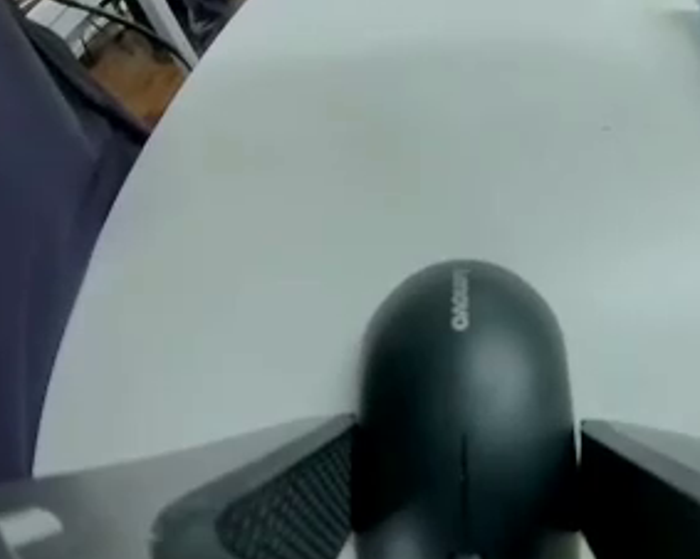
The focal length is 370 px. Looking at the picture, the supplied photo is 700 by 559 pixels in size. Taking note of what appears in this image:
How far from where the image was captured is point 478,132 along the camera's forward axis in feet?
0.508

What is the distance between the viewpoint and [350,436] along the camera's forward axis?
0.363 ft

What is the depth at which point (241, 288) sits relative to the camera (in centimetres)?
16.0

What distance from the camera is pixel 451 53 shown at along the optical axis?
0.185m

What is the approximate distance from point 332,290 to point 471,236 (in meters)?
0.057

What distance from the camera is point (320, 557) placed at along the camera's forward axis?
99 mm

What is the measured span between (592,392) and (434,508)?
0.198 feet

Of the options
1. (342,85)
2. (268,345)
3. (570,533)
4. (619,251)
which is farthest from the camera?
(342,85)

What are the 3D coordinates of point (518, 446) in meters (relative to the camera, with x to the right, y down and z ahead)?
(0.042, 0.046, 0.089)

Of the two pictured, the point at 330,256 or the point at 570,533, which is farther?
the point at 330,256

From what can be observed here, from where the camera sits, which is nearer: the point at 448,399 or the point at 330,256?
the point at 448,399

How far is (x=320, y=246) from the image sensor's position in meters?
0.156

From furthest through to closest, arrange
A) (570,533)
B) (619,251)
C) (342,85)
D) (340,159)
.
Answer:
(342,85), (340,159), (619,251), (570,533)

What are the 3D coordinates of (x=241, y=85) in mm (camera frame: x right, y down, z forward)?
(-75, -120, 229)

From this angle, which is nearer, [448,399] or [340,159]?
[448,399]

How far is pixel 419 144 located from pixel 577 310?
0.333 ft

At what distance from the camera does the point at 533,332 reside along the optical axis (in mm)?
100

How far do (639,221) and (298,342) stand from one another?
13.9 centimetres

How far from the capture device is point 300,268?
155 millimetres

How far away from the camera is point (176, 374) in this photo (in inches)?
6.09

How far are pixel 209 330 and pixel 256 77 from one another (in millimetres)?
162

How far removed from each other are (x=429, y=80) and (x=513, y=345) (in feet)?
0.491

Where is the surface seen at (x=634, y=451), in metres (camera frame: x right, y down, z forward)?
(0.068, 0.046, 0.072)
